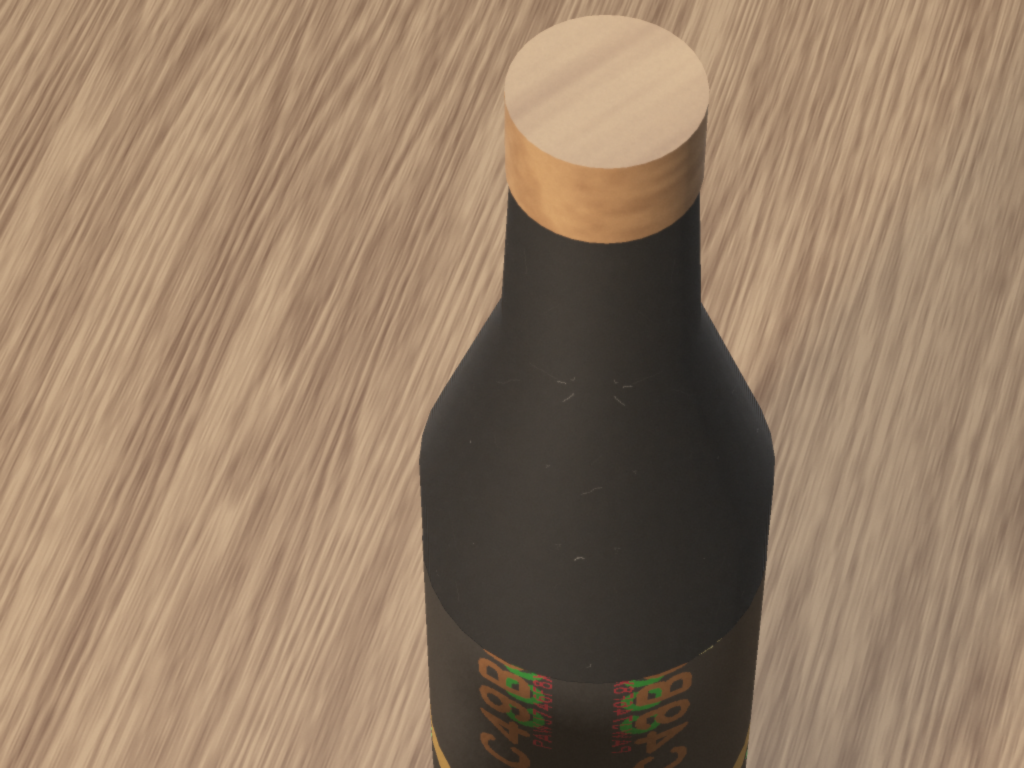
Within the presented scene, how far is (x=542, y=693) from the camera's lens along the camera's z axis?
569 mm

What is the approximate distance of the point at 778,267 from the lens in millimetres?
765

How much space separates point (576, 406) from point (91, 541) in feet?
0.73

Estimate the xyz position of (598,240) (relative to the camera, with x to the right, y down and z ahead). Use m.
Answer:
(0.013, -0.021, 0.493)

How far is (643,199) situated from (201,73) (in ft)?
1.09

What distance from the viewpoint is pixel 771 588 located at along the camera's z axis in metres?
0.71

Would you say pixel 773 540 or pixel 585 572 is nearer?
pixel 585 572

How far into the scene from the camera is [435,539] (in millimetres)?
561

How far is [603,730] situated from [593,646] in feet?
0.09

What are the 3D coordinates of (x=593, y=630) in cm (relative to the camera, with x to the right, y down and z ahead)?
(1.3, 4.1, 55.1)

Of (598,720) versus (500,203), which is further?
(500,203)

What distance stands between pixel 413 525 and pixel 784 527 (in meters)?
0.08

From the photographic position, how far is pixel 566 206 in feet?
1.60

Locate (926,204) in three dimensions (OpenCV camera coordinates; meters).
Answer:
(0.096, -0.042, 0.776)

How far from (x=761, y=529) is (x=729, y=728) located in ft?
0.18

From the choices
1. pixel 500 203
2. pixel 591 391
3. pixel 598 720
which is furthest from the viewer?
pixel 500 203

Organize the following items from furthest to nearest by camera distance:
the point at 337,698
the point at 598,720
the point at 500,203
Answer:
the point at 500,203, the point at 337,698, the point at 598,720

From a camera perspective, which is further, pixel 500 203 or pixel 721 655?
pixel 500 203

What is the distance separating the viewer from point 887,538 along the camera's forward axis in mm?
720

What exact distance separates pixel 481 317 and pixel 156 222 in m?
0.08

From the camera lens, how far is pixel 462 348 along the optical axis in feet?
2.46

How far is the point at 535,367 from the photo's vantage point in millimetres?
523

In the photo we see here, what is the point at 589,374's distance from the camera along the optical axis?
0.52m
